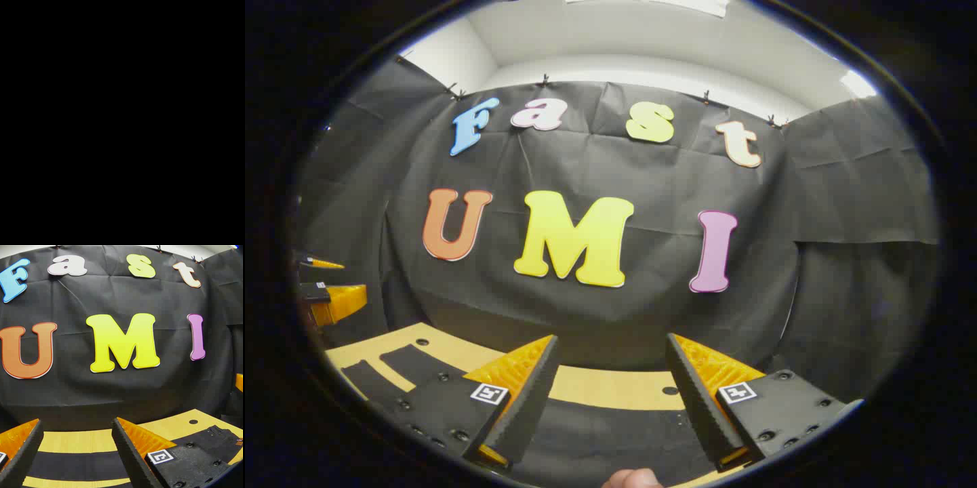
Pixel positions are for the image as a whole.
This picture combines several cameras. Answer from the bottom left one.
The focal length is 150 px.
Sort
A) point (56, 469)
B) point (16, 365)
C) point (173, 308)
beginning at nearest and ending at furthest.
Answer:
point (56, 469) < point (16, 365) < point (173, 308)

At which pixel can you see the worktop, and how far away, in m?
(74,441), 0.550 m

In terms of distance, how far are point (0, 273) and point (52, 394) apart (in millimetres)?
961

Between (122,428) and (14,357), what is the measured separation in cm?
67.2

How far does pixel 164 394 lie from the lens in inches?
28.23

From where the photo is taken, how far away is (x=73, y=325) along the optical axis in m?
0.62

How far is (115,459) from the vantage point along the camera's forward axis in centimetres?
42.0

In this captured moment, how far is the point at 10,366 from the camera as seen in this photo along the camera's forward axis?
0.53 meters

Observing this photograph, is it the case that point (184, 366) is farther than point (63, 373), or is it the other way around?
point (184, 366)

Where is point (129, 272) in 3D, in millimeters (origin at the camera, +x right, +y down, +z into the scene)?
(99, -645, 713)

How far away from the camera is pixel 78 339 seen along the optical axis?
24.63 inches

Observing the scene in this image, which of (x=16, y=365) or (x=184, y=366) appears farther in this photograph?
(x=184, y=366)

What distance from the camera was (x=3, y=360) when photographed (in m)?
0.52

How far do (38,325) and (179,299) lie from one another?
0.82 metres

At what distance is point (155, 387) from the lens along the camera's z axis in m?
0.70

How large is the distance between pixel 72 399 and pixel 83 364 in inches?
7.48

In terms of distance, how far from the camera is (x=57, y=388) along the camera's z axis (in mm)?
593

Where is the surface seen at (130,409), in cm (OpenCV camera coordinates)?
(5.7, 24.1, 68.7)
